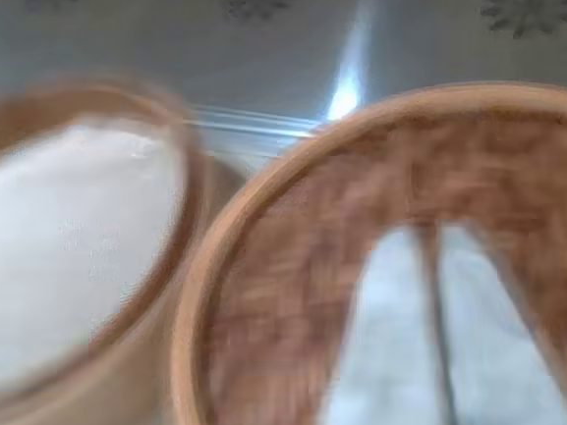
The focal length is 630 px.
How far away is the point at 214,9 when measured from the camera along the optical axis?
663 millimetres

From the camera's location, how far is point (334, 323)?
11.08 inches

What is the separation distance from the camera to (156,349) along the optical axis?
393 mm

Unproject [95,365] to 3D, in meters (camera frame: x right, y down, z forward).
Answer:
(-0.105, 0.088, 0.369)

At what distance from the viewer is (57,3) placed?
0.748 meters

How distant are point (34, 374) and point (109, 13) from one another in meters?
0.453

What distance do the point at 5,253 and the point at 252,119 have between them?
21.5 centimetres

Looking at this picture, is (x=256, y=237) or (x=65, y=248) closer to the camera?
(x=256, y=237)

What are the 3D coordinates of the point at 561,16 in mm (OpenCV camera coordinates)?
(239, -170, 526)

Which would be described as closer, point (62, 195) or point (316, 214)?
point (316, 214)

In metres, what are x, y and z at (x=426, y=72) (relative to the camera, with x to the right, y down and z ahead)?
(0.121, -0.117, 0.527)

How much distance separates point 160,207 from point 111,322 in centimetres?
10.0

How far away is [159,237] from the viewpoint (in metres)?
0.431

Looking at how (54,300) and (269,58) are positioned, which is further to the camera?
(269,58)

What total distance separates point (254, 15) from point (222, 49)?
0.052 m

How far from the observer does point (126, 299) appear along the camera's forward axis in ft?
1.332

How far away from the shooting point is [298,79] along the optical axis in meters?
0.564

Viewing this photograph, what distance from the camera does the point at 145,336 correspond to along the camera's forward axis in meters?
0.382

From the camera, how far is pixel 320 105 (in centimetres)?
53.7

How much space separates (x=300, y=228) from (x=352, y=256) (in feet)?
0.120

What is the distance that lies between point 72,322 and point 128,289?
0.040m
